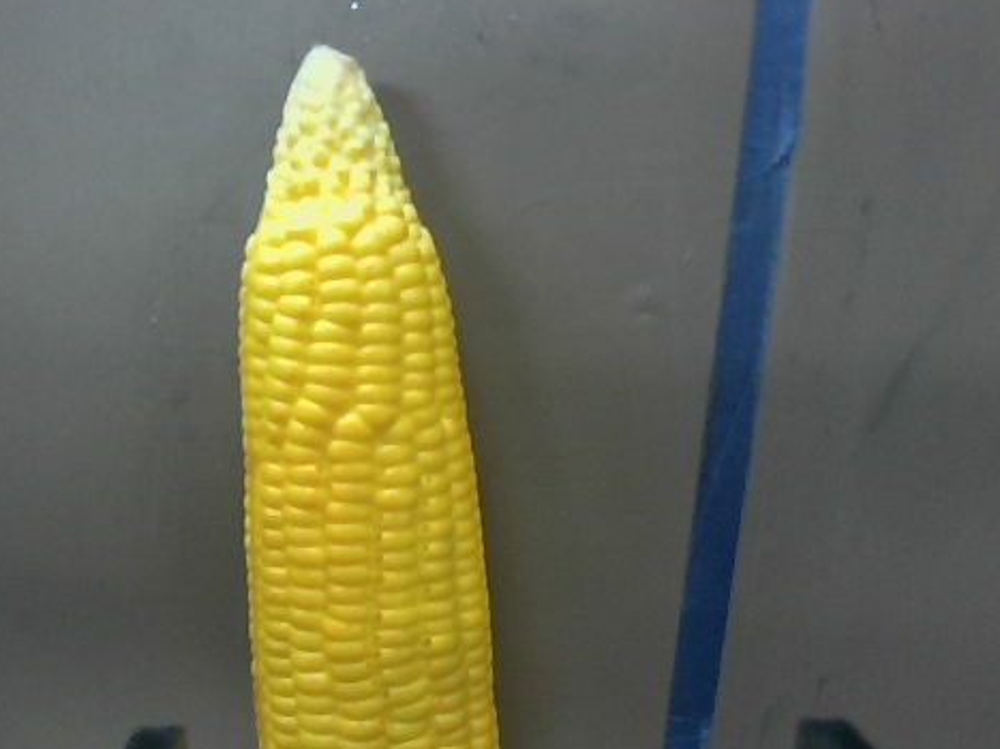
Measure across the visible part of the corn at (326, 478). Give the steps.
True size ≈ 4.3 cm
Endpoints: (246, 484), (473, 469)
Apparent size = √((473 − 246)² + (484 − 469)²) = 227 px
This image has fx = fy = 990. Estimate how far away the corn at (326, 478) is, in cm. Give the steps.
Distance from the camera = focal length × true size / apparent size = 990 × 4.3 / 227 = 18.8 cm
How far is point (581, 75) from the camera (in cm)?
19.9
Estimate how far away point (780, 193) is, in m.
0.20
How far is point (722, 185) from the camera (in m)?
0.20
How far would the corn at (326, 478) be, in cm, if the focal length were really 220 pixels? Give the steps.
Distance from the camera = focal length × true size / apparent size = 220 × 4.3 / 227 = 4.2 cm
